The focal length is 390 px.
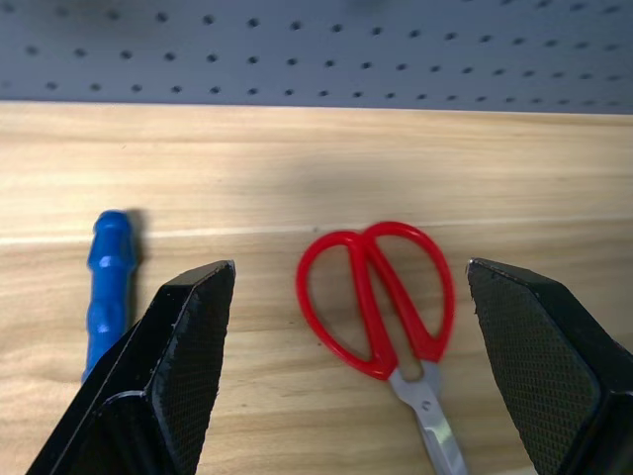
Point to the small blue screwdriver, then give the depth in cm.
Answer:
[106, 281], 19.6 cm

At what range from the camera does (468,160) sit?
29.0cm

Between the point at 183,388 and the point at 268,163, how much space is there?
0.210 metres

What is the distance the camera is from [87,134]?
25.2 centimetres

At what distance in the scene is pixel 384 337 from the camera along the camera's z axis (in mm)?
213

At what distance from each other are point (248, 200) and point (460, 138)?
17.1 cm

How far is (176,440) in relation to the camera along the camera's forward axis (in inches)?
2.58

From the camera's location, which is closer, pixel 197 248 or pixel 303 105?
pixel 197 248

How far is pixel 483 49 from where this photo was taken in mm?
275

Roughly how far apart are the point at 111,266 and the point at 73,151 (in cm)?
9.6

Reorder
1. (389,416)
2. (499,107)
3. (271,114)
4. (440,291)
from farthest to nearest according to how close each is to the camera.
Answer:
(499,107) > (271,114) > (440,291) > (389,416)

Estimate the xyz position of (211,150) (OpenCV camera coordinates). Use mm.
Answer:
(-69, -59, 260)

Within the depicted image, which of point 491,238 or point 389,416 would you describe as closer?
point 389,416

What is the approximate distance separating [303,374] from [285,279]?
0.054 meters

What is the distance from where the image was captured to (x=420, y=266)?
245mm

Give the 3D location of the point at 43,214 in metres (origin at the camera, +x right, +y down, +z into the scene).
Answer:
(-0.156, -0.015, 0.222)

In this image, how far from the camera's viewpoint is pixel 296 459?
7.31 inches

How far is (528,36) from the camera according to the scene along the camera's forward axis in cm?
26.8
